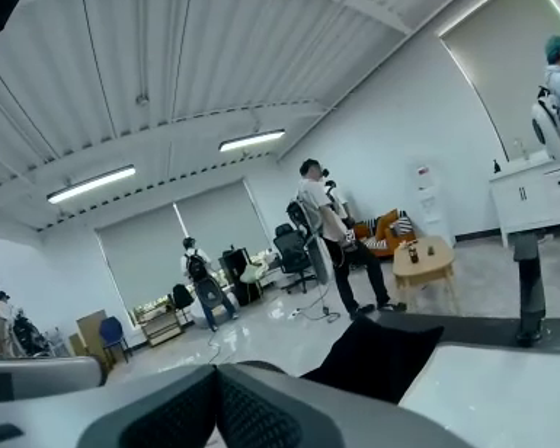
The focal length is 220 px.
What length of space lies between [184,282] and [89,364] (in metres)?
4.467

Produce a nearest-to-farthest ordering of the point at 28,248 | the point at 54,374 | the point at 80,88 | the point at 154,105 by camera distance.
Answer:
1. the point at 54,374
2. the point at 80,88
3. the point at 154,105
4. the point at 28,248

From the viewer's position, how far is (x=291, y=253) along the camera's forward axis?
413.7 centimetres

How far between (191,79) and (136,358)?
4172 mm

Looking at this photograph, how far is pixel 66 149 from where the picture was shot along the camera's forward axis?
1.715 metres

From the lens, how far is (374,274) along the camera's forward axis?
83.49 inches

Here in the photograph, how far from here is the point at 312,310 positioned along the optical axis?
277.7 centimetres

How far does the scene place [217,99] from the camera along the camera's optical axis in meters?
2.616

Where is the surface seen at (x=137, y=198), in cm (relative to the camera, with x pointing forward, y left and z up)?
(384.8, 285.5, 61.1)

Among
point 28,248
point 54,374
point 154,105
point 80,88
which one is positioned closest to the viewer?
point 54,374

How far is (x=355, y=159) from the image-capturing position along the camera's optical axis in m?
4.034

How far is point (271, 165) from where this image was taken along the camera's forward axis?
5598mm

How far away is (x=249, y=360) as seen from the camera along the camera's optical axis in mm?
1993

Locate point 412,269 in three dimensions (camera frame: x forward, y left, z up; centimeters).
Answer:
(171.3, -108.3, -33.4)

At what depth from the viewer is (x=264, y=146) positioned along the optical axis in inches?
190.16

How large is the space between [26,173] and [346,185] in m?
5.022

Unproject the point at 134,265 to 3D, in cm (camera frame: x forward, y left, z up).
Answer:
(360.3, 284.0, -77.2)

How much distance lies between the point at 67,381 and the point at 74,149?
9.756 feet

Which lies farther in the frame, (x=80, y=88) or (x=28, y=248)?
(x=28, y=248)

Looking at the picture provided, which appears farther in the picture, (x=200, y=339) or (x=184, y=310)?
(x=184, y=310)

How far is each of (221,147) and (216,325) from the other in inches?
112.80

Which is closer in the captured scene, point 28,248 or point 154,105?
point 154,105

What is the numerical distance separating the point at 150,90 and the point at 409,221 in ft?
12.972
